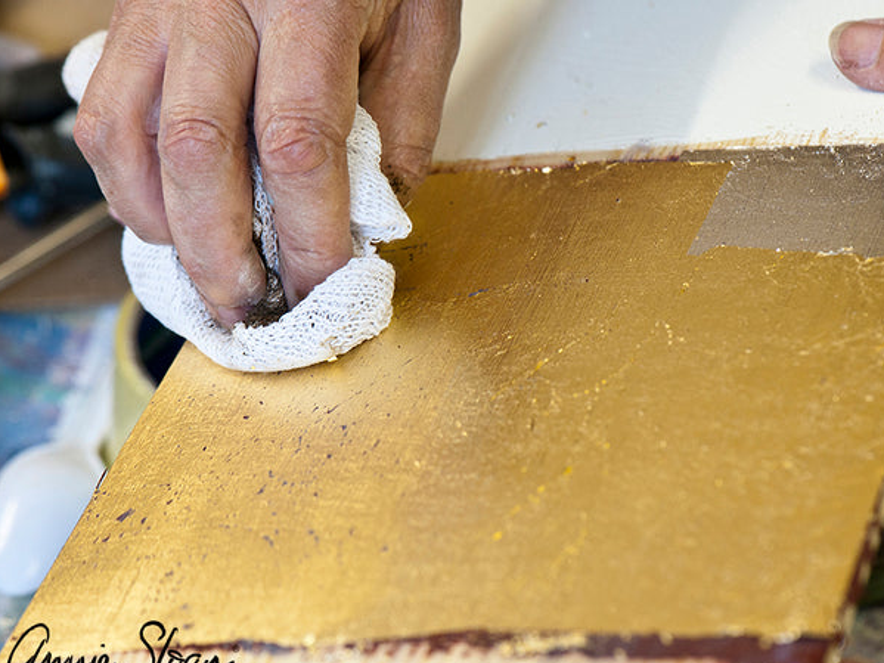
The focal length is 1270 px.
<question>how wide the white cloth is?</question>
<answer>3.7in</answer>
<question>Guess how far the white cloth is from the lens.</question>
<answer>11.7in</answer>
